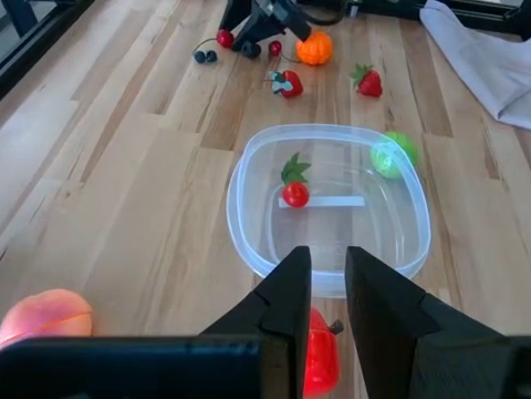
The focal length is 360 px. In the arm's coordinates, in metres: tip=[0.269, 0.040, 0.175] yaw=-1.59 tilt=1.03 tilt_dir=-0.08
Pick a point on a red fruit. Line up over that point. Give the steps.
Red fruit: pixel (321, 357)
Where the gripper would land: (291, 394)
Offset right in the picture ≈ 0.019 m
Offset up in the picture ≈ 0.018 m
Picture right, in the arm's axes = (cos(yaw), sin(yaw)) = (cos(-1.59), sin(-1.59)) = (-0.019, -1.000)
Picture up, in the arm's axes = (-sin(yaw), cos(yaw)) = (1.000, -0.019)
Move = offset right · picture right + offset up · picture up = 0.019 · (-0.019, -1.000) + 0.018 · (1.000, -0.019) = (0.018, -0.019) m
Goal = tip + move = (0.269, 0.040) + (0.018, -0.019) = (0.287, 0.021) m
Distance to move = √(0.018² + (-0.019)²) = 0.026 m
Lined up before the move (within 0.02 m)? 0.026 ≥ 0.02, so no
